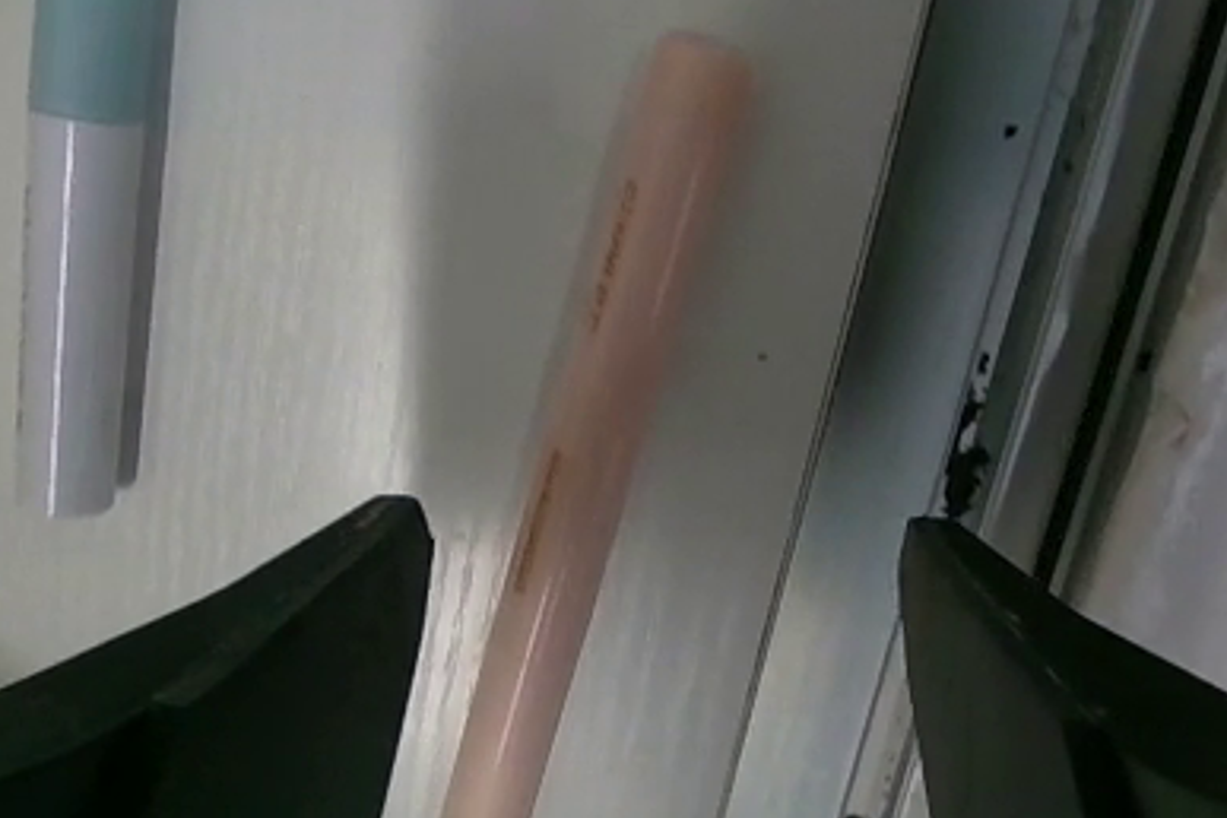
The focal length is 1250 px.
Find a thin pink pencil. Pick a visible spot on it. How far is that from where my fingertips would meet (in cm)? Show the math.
Where the fingertips would meet: pixel (656, 538), depth ≈ 14.9 cm
Thin pink pencil: pixel (689, 103), depth ≈ 16.4 cm
Forward = object depth − fingertip depth = 16.4 − 14.9 = 1.5 cm
Right of the fingertips ≈ 0.4 cm
Down from the fingertips ≈ -5.5 cm
Distance = √(forward² + right² + down²) = √(1.5² + 0.4² + (-5.5)²) = 5.7 cm
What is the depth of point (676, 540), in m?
0.182
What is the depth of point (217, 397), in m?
0.176
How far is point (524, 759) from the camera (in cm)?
18.6
